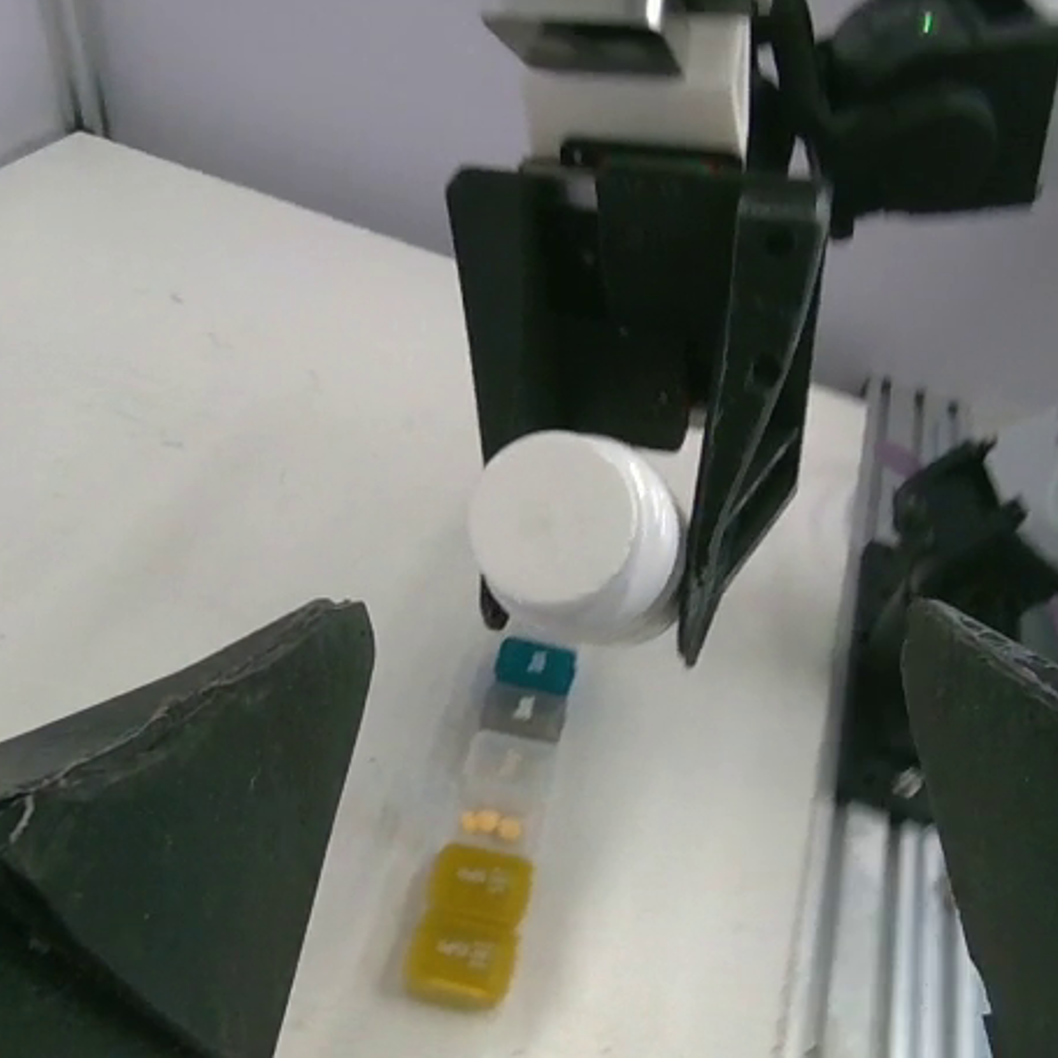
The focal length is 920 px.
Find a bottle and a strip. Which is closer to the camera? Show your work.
Bottle: pixel (573, 542), depth ≈ 20.0 cm
Strip: pixel (496, 835), depth ≈ 41.4 cm
Comparison: 20.0 < 41.4
Closer: bottle
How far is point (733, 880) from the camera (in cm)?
42.8
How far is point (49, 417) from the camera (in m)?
0.53
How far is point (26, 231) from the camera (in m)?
0.65
